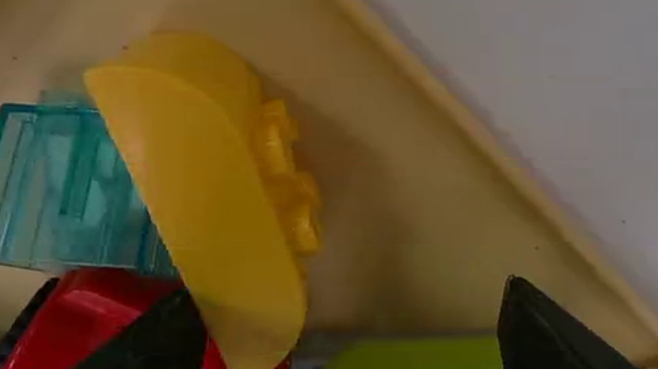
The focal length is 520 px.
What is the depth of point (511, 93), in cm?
11.9
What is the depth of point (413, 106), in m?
0.116
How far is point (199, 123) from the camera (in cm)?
8.3
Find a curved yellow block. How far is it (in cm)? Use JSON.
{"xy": [197, 184], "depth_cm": 8.6}
